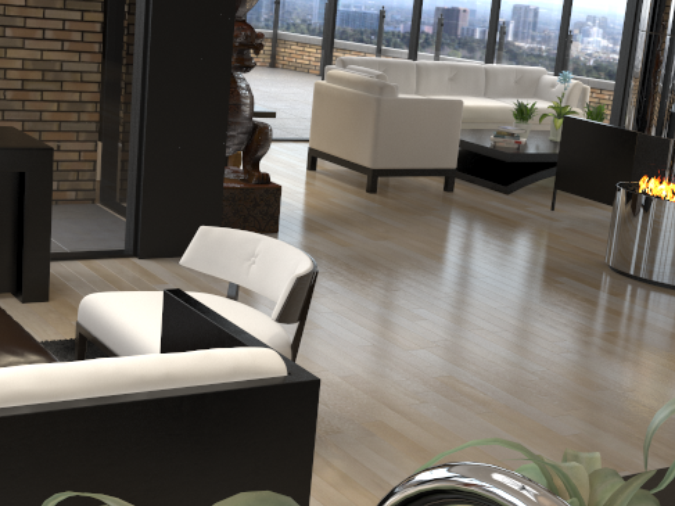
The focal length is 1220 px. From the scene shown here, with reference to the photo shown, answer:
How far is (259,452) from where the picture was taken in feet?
9.31

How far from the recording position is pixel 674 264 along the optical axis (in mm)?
7239

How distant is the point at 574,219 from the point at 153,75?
3.87 m

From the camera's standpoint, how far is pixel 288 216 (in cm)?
834

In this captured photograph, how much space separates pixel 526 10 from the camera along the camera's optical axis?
42.5 ft

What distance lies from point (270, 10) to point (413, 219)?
362cm

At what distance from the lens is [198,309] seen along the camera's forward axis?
11.0 ft

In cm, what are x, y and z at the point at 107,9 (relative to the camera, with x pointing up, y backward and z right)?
(128, -652, -120)

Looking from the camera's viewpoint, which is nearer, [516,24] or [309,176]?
[309,176]

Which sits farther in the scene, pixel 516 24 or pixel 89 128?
pixel 516 24

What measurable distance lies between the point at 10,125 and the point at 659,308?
3.65 metres

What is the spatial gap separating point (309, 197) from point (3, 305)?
365 cm

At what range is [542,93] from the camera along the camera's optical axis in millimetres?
12684

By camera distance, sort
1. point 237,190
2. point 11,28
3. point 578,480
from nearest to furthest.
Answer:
point 578,480, point 11,28, point 237,190

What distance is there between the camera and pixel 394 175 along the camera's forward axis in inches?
376

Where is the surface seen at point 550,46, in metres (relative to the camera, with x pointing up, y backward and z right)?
(2.24, -13.26, 2.32)

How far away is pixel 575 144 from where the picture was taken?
923cm

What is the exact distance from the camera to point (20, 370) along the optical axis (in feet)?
8.56

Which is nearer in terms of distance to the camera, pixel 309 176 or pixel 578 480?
pixel 578 480

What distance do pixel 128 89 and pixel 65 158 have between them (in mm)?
501

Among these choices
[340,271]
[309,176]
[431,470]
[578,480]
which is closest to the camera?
[431,470]

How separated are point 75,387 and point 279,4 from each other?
30.2 feet

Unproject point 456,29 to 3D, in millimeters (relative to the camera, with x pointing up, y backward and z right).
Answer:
(2286, -12563, 1227)
